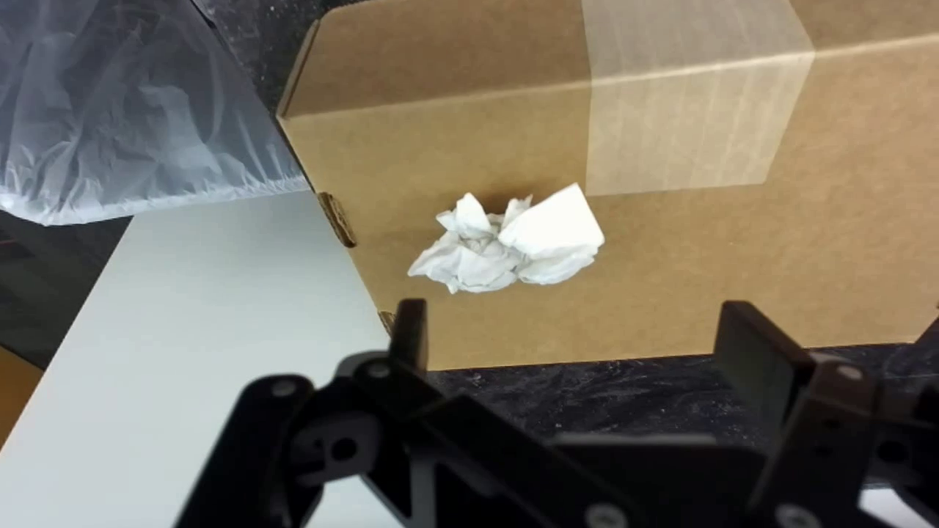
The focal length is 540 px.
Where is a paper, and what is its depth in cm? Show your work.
Pixel: (532, 244)
Edges: (432, 246), (602, 232)
Size in the image = √((602 - 432)² + (246 - 232)²) = 171 px
True size ≈ 6.9 cm
Distance = focal length × true size / size in the image = 540 × 6.9 / 171 = 21.8 cm
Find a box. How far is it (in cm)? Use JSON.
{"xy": [731, 114], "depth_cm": 20.3}
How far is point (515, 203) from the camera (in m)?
0.22
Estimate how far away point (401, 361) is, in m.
0.12
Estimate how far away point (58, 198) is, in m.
0.59
